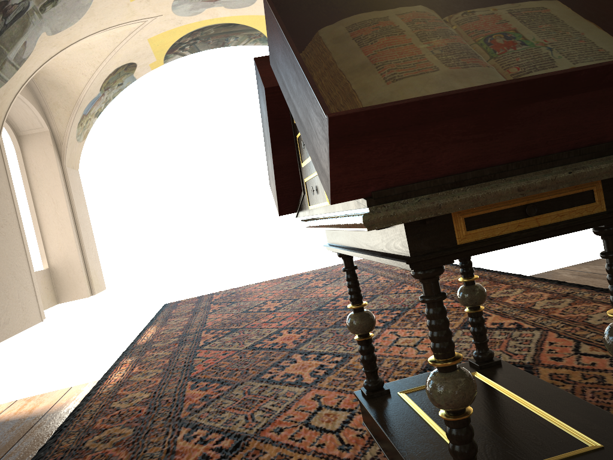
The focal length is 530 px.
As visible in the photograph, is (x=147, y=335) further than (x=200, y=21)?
No

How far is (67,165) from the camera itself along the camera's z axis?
16940mm

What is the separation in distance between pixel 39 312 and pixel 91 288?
190 inches

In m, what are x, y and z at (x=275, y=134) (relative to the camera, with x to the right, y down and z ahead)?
(-0.15, -0.50, 2.50)

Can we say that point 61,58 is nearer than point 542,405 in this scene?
No

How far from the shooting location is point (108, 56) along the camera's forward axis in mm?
15322

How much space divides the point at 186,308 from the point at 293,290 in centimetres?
195

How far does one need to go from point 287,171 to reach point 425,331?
7.77ft

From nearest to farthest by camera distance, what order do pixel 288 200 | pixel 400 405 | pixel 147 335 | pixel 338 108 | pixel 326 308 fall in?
pixel 338 108 → pixel 400 405 → pixel 288 200 → pixel 326 308 → pixel 147 335

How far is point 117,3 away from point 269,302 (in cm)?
932

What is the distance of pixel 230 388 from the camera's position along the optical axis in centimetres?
404

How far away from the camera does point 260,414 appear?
337 centimetres

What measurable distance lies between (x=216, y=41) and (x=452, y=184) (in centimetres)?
1820

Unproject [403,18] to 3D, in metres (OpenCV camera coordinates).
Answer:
(0.29, -0.66, 1.57)

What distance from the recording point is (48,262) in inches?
640

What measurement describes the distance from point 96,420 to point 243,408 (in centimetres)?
122

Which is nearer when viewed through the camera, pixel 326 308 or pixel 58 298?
pixel 326 308

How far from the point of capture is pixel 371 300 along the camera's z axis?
630 cm

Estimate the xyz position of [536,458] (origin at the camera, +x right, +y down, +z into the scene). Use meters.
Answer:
(0.81, 0.77, 1.88)

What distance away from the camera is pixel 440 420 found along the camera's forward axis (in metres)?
2.34

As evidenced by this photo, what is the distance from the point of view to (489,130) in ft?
4.47

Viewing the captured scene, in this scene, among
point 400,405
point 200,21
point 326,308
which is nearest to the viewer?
point 400,405

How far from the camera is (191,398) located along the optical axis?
4.01m
